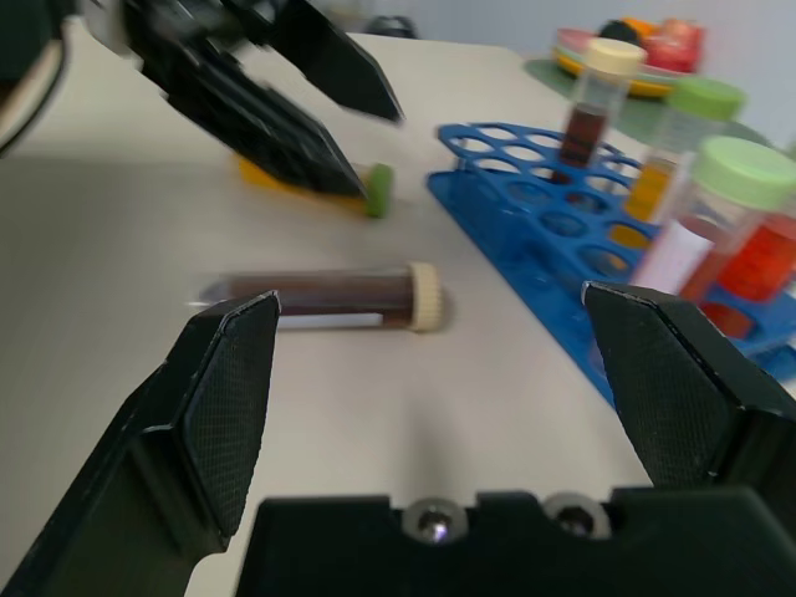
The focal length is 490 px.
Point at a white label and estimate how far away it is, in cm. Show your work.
Location: (678, 251)
Edges: (650, 248), (690, 275)
Apparent span = sqrt((690 - 650)^2 + (275 - 248)^2) = 48 px
Actual span: about 1.8 cm
Depth = focal length * actual span / apparent span = 490 * 1.8 / 48 = 18.4 cm
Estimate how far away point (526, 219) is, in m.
0.262
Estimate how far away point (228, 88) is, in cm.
18.7
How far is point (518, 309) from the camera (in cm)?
26.3
